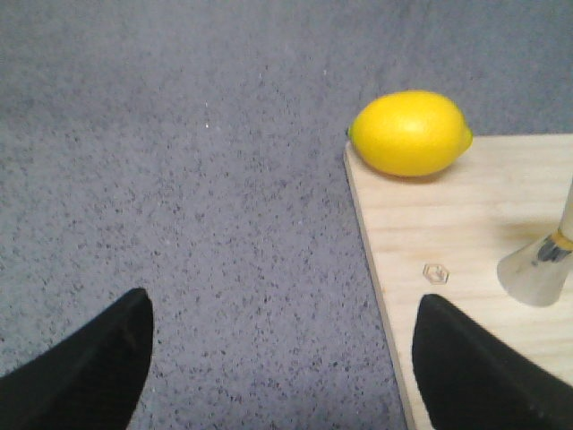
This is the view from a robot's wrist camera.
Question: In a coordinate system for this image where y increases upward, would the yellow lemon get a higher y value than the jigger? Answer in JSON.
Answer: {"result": "yes"}

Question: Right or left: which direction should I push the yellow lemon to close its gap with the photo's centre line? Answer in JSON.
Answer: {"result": "left"}

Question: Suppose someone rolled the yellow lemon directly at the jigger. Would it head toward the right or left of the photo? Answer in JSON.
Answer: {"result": "right"}

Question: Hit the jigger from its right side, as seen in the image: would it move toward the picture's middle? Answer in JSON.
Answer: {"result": "yes"}

